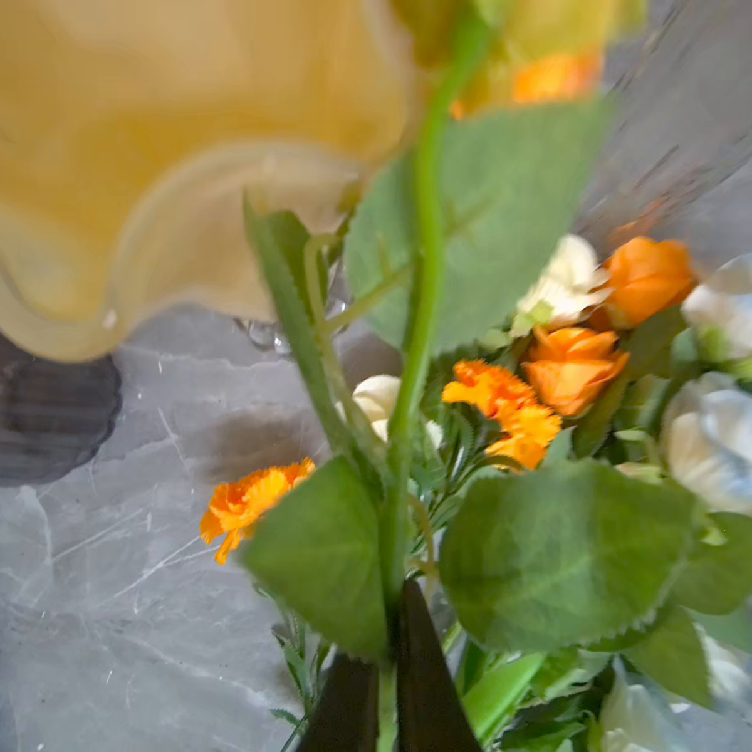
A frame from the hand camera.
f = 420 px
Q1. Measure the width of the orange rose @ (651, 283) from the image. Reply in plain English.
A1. My estimate is 58mm.

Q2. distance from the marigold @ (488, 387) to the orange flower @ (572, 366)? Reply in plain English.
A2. roughly 59mm

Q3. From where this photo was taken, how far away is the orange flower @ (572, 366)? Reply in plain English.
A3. 249mm.

